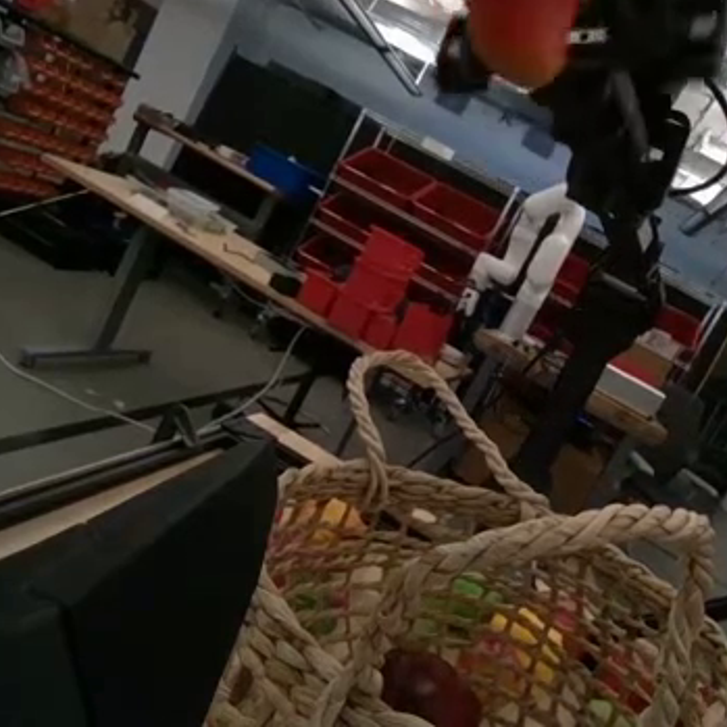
the red fruit at [521, 7] along-axis offset from fingertips	0.331 meters
finger alignment to the red fruit at [521, 7]	right 0.024 meters, then up 0.114 meters
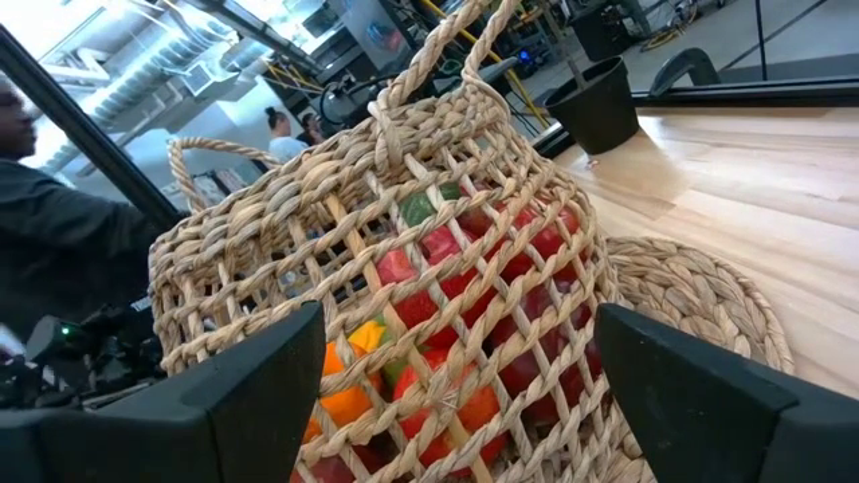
the orange along-axis offset from fingertips	0.058 meters
finger alignment to the orange	left 0.045 meters, then down 0.078 meters
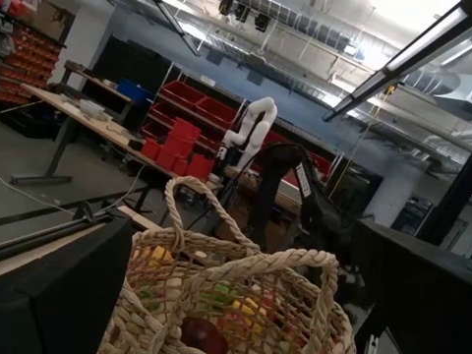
the basket at [277, 315] along-axis offset from fingertips	0.261 meters
finger alignment to the basket at [277, 315]	right 0.074 meters, then down 0.277 meters
